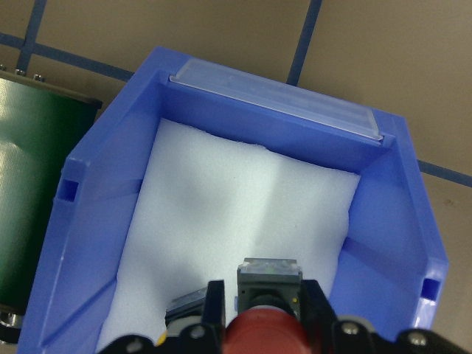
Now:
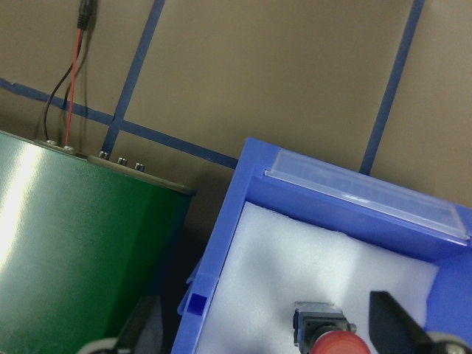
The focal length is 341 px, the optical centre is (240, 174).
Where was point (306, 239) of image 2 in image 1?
[225, 154]
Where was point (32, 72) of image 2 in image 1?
out of view
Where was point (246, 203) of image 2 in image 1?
[161, 119]
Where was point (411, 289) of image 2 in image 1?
[333, 200]
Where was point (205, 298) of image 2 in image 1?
[76, 183]
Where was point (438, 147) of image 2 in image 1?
[365, 59]
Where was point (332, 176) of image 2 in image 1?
[242, 81]
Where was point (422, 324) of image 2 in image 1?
[345, 234]
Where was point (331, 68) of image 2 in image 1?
out of view
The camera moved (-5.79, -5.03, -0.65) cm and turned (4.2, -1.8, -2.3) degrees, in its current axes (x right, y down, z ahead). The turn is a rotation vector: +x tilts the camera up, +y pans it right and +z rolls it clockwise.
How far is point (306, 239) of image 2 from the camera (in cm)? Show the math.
Match in image 1: (225, 154)
Lens distortion: small
Without the rotation = (225, 154) rotated by (-4.2, 1.8, 2.3) degrees = (236, 179)
Disparity in x = 236 - 306 = -70 px
Pixels from centre = 236 - 240 = -4 px
Depth = (focal length * move right - pixels from centre * move ahead) / disparity = (341 * (-5.79) - (-4) * (-0.65)) / (-70) = (-1974.39 - 2.6) / (-70) = -1976.99 / (-70) = 28.2 cm
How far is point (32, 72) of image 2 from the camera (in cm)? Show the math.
Match in image 1: out of view, so can't triangulate
Estimated depth ~ 32.5 cm
